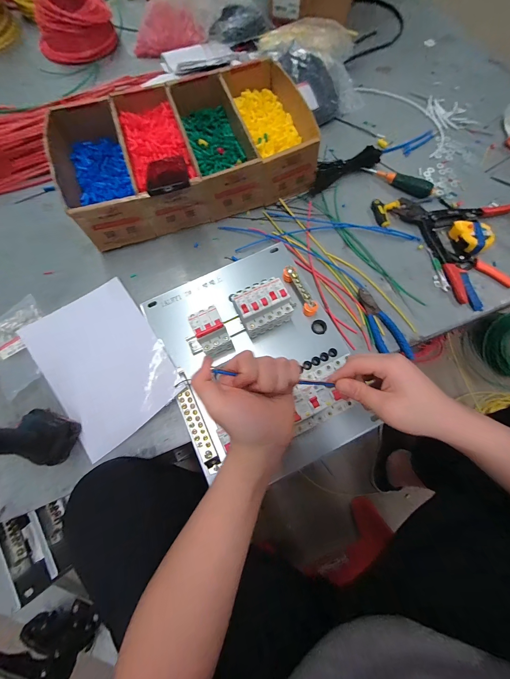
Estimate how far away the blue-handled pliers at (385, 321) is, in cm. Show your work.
Edges: (365, 289), (407, 358)
Real size across the view ≈ 15.5 cm
Size in pixels = √((407 - 365)² + (358 - 289)²) = 81 px
Focal length ≈ 270 px
Distance from the camera = focal length · real size / size in pixels = 270 · 15.5 / 81 = 51.7 cm
